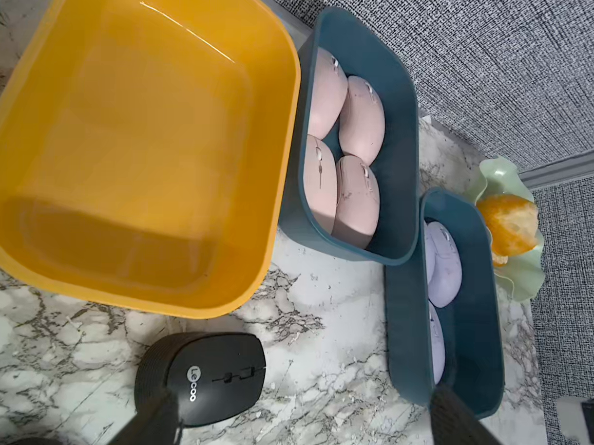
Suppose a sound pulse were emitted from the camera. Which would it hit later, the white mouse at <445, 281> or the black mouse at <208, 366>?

the white mouse

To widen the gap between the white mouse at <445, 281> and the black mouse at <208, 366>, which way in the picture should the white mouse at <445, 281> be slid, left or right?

right

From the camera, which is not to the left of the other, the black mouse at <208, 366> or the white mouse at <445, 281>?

the white mouse

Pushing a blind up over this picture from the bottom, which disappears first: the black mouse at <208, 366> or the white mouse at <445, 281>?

the black mouse

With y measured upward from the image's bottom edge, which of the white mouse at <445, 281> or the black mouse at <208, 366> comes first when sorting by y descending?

the white mouse

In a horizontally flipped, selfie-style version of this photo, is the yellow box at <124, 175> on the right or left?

right

